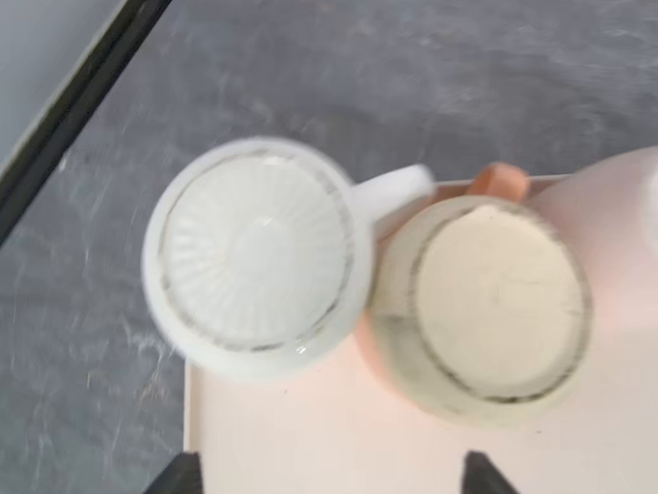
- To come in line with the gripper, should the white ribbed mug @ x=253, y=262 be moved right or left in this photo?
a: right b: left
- a
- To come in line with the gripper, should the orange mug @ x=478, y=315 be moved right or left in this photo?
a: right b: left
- b
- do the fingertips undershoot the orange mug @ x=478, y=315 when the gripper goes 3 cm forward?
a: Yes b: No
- a
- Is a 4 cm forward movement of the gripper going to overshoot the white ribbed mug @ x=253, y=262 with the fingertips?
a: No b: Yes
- a
